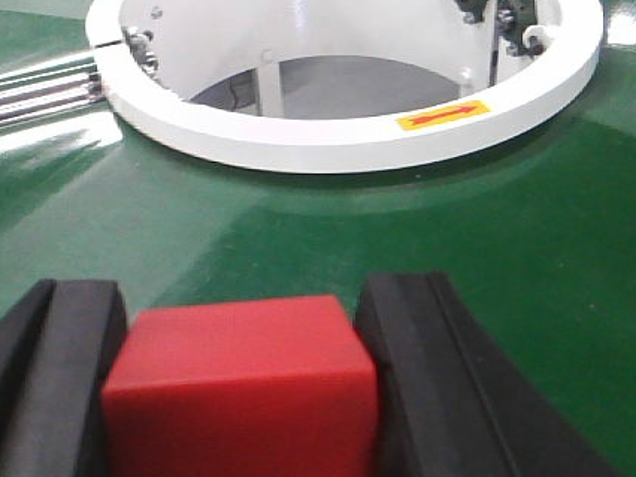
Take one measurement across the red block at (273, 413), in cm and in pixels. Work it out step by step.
Real size ~ 3.6 cm
Edge pixels: (105, 413), (378, 413)
Apparent size = 378 - 105 = 273 px
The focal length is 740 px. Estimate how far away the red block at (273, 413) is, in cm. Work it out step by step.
Depth = focal length * real size / apparent size = 740 * 3.6 / 273 = 9.8 cm
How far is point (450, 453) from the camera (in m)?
0.083
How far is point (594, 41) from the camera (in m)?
0.733
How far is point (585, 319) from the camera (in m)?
0.501
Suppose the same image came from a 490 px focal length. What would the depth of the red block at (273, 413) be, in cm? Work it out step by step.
Depth = focal length * real size / apparent size = 490 * 3.6 / 273 = 6.5 cm
